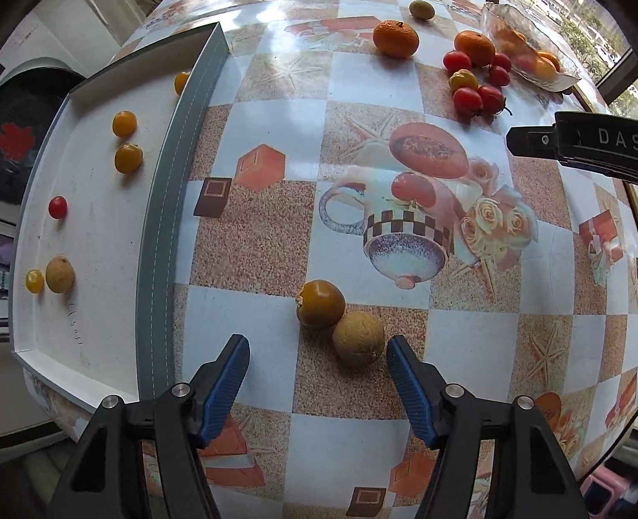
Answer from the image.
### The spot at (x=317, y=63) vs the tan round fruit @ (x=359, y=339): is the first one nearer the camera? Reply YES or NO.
NO

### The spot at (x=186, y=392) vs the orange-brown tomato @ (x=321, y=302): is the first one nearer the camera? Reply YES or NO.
YES

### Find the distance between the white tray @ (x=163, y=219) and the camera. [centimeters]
~11.9 centimeters

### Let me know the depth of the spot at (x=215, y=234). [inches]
~5.4 inches

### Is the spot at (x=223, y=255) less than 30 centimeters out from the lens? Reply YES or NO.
YES

